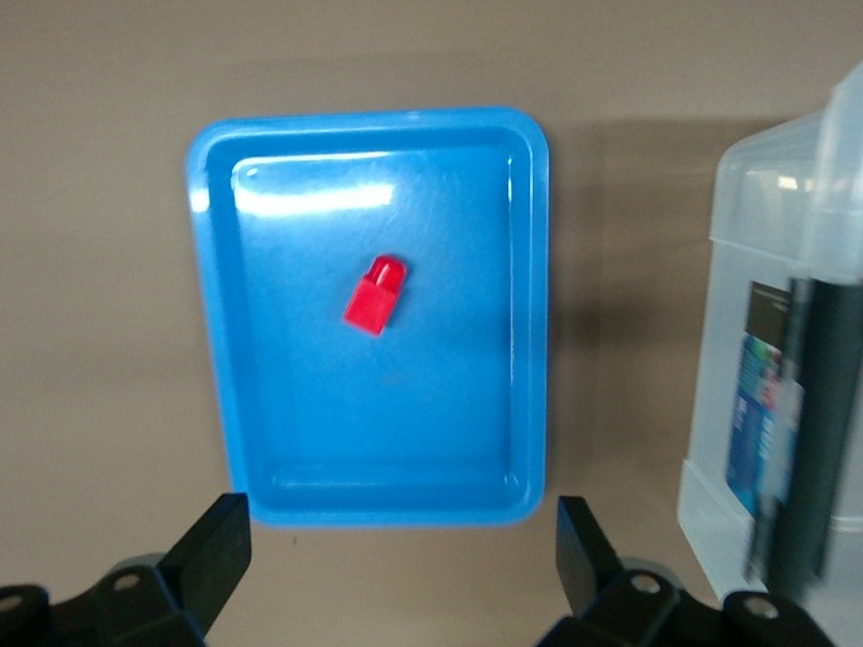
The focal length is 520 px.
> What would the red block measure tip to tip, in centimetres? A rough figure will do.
about 6 centimeters
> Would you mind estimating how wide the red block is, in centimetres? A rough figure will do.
about 3 centimeters
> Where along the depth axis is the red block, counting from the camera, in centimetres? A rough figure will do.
about 40 centimeters
